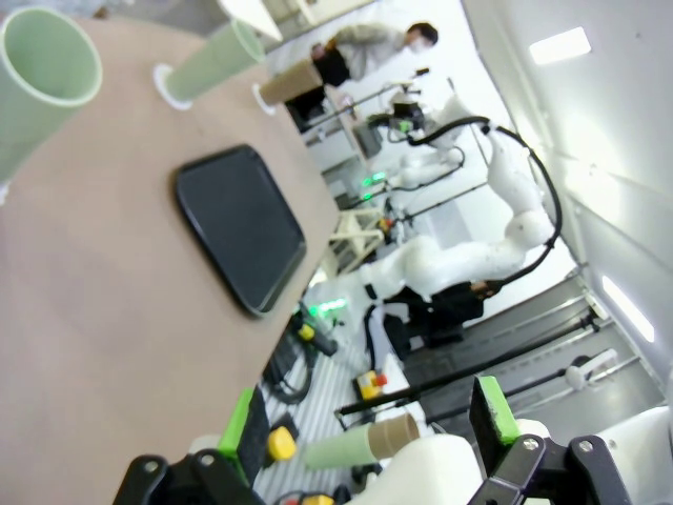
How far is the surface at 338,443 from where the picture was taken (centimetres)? 74.8 cm.
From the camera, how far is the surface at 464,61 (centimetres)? 347.2 cm.
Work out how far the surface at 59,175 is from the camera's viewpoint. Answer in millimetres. 312 mm.
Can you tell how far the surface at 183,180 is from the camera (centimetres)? 52.0 cm.
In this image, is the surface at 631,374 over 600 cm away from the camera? No.
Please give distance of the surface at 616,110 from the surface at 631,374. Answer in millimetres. 2244 mm.
